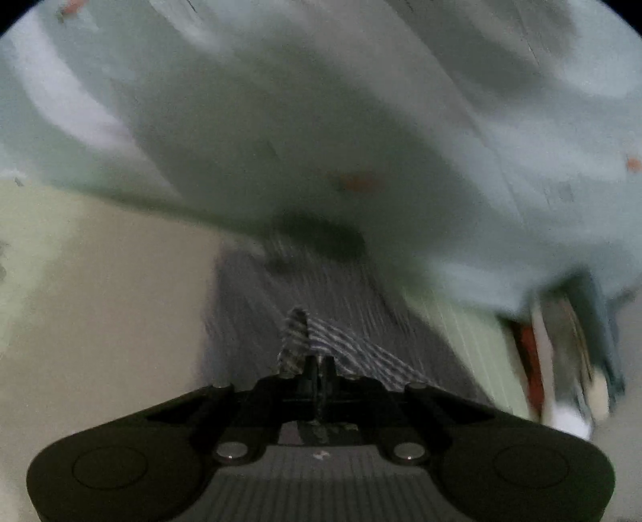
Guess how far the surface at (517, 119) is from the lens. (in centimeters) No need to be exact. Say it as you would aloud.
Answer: Twenty-three centimetres.
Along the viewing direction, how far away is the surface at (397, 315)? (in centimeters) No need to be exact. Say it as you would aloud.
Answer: Forty centimetres.
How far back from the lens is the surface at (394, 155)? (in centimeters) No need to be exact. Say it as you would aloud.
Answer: Twenty-eight centimetres.
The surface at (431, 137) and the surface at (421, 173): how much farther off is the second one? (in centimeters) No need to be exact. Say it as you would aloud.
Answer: Four centimetres.
